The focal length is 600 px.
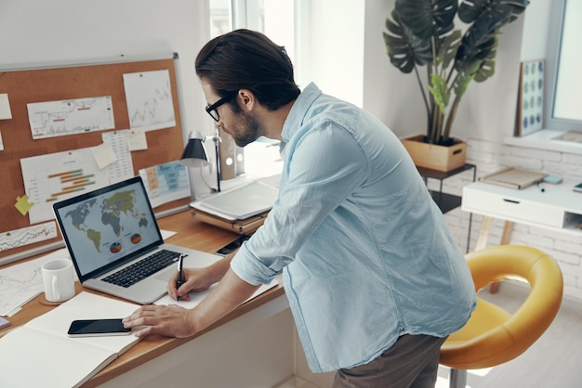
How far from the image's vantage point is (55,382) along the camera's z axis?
1216 millimetres

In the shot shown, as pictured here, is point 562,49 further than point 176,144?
Yes

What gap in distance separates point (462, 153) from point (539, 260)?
61.3 inches

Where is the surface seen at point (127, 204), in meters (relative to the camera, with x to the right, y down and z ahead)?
(-0.50, 0.03, 1.84)

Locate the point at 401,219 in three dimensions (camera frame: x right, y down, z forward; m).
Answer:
(0.24, 0.05, 1.28)

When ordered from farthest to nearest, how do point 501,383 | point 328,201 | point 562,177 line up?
point 562,177 > point 501,383 > point 328,201

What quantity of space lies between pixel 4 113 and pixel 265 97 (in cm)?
89

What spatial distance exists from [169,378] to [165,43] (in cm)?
121

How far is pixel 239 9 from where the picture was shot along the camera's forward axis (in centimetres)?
266

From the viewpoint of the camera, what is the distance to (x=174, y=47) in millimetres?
2184

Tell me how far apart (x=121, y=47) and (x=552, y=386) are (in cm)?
217

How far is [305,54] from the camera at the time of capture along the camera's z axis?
3.07 metres

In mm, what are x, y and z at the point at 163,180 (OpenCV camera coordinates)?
(-473, -50, 2217)

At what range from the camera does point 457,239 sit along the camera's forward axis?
143 inches

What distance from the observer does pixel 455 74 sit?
11.3 feet

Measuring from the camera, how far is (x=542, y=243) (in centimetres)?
326

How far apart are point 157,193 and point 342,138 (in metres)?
1.18

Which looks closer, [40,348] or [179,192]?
[40,348]

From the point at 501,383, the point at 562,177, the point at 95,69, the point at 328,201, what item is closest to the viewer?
the point at 328,201

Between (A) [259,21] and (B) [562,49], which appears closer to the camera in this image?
(A) [259,21]

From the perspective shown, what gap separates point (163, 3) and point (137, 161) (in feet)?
1.85

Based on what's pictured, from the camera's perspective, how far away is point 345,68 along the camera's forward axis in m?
3.01

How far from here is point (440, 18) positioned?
2885 millimetres
